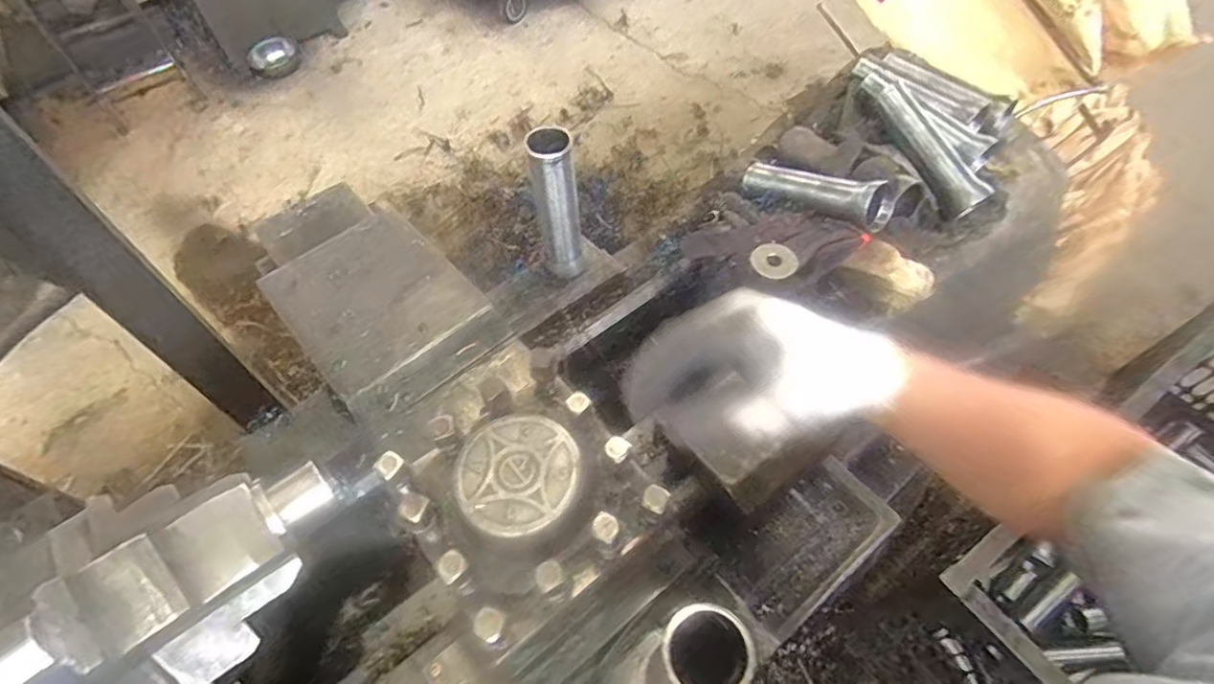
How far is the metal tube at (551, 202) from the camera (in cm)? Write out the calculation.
Opposite edges: (546, 125), (562, 278)
True size ≈ 18.2 cm
Size in pixels = √((562 - 546)² + (278 - 125)²) = 154 px
Focal length ≈ 600 px
Depth = focal length · true size / size in pixels = 600 · 18.2 / 154 = 70.9 cm
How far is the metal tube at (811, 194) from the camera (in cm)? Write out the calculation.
Opposite edges: (740, 185), (894, 207)
True size ≈ 19.7 cm
Size in pixels = √((894 - 740)² + (207 - 185)²) = 156 px
Depth = focal length · true size / size in pixels = 600 · 19.7 / 156 = 75.8 cm
